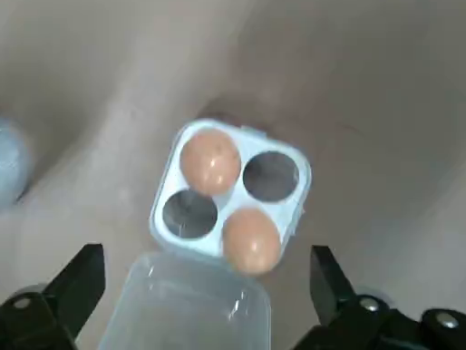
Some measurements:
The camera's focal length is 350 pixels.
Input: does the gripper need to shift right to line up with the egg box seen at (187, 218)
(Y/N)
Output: N
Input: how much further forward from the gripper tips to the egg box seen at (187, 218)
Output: The egg box seen at (187, 218): 11.4 centimetres.
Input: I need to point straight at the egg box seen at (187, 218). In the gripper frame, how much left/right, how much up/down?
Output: It's 2.5 centimetres to the left and 2.7 centimetres down.
